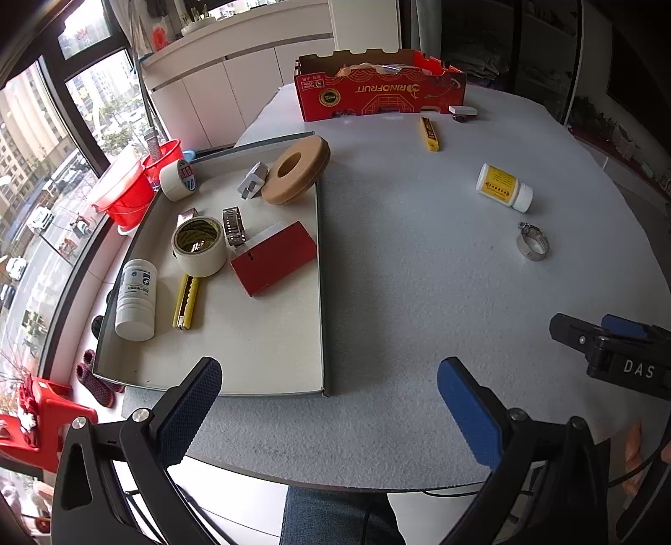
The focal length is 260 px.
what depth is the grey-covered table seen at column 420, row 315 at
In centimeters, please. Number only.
18.1

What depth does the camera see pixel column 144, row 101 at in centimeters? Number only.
87.6

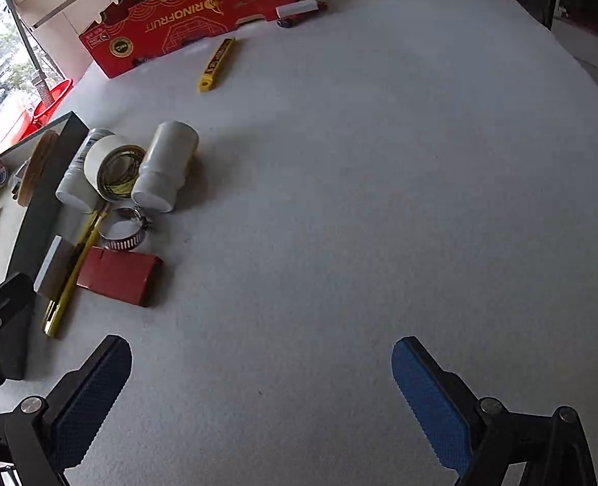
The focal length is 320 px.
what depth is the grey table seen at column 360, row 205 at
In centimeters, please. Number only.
18.8

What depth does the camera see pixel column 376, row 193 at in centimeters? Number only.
19.0

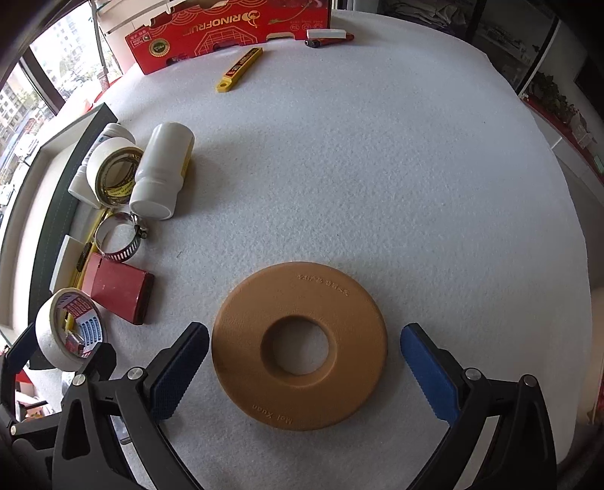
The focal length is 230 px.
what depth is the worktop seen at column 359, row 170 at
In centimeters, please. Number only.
14.2

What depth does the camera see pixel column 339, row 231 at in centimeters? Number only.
13.0

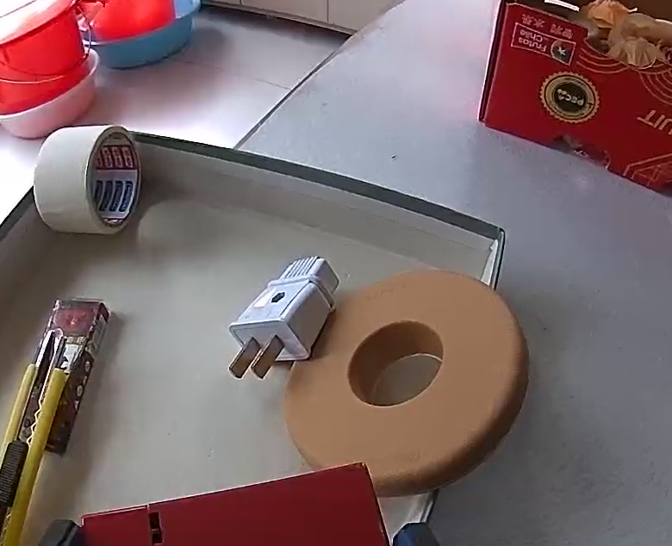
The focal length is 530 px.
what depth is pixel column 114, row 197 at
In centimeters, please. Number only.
24.8

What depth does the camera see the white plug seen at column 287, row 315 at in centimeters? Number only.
17.9

